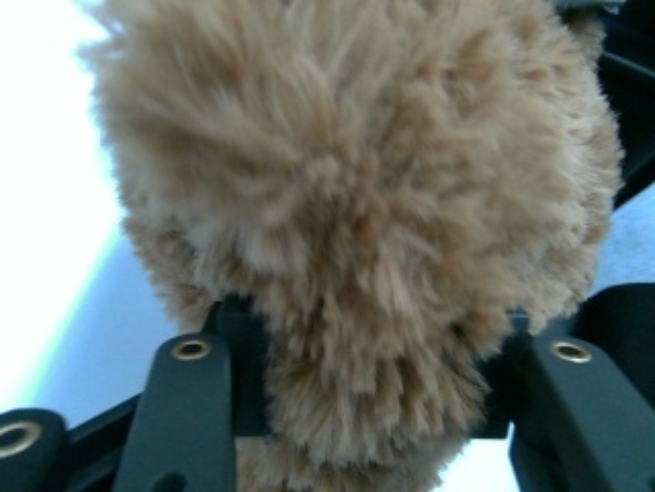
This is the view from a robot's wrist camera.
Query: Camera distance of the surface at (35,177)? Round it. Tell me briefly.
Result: From the lens, the surface at (35,177) is about 19 cm away.
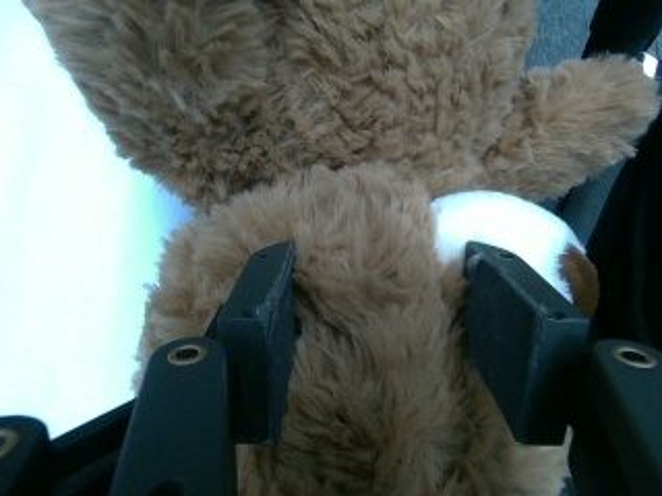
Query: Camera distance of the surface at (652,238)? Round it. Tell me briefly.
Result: From the lens, the surface at (652,238) is about 26 cm away.
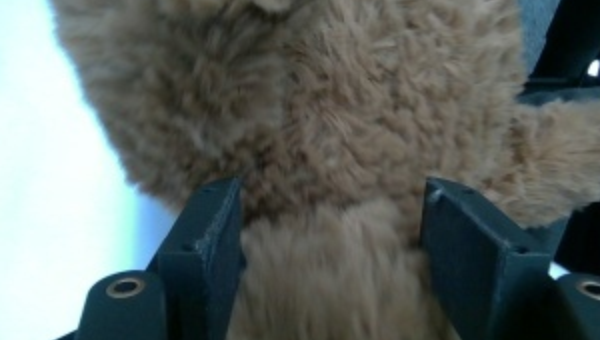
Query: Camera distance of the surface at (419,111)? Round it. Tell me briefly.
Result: From the lens, the surface at (419,111) is about 12 cm away.
